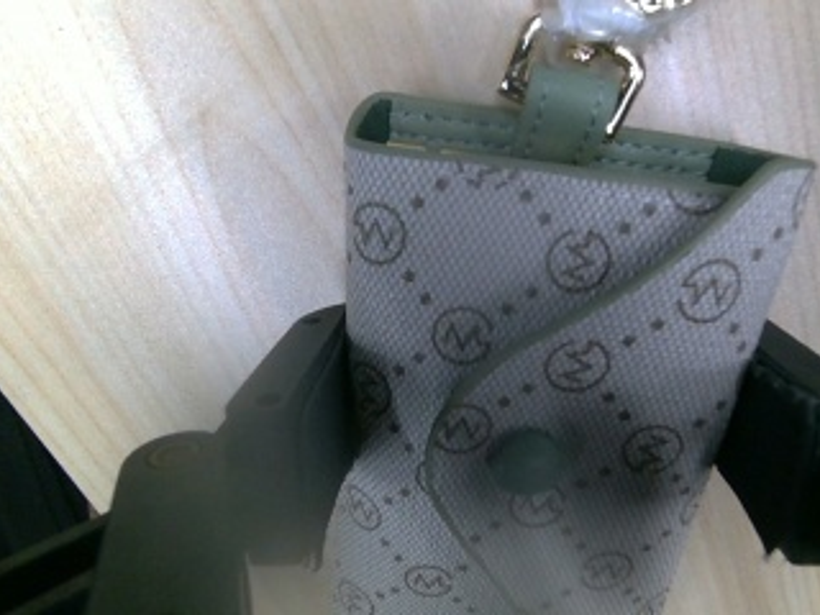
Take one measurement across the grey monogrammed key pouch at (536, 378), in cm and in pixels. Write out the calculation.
Actual size ≈ 5.0 cm
Opposite edges: (353, 352), (731, 406)
Size in pixels = √((731 - 353)² + (406 - 352)²) = 382 px
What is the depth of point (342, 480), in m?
0.079
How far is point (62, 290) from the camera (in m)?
0.105
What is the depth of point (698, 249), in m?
0.061
